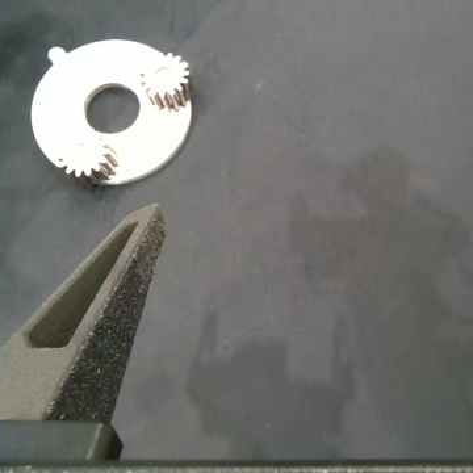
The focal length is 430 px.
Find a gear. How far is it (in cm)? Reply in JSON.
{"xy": [168, 87], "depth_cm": 36.8}
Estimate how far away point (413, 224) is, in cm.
37.8
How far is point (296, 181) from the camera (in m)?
0.380
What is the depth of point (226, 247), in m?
0.364
